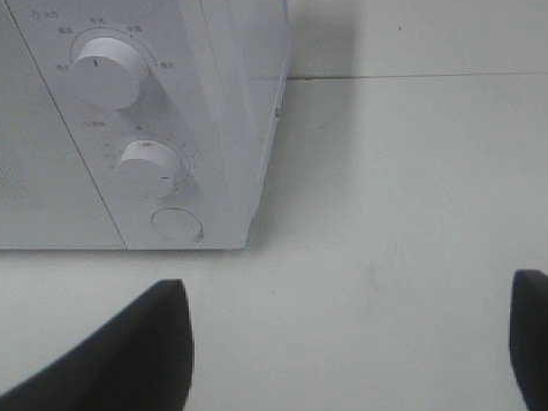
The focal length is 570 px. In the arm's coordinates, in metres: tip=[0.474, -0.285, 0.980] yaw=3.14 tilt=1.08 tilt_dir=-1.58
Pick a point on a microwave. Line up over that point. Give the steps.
Microwave: pixel (130, 28)
Spot straight below the gripper: below the image
Offset right in the image: about -0.111 m
Offset up in the image: about 0.210 m
Image right, in the arm's axes = (cos(yaw), sin(yaw)) = (cos(3.14), sin(3.14)) = (-1.000, 0.002)
Image up, in the arm's axes = (-sin(yaw), cos(yaw)) = (-0.002, -1.000)
Move = offset right * image right + offset up * image up = -0.111 * (-1.000, 0.002) + 0.210 * (-0.002, -1.000) = (0.111, -0.210) m
Target = tip + move = (0.474, -0.285) + (0.111, -0.210) = (0.585, -0.495) m
Distance to move = sqrt(0.111^2 + (-0.210)^2) = 0.238 m
Lined up already (within 0.02 m)? 0.238 >= 0.02, so no
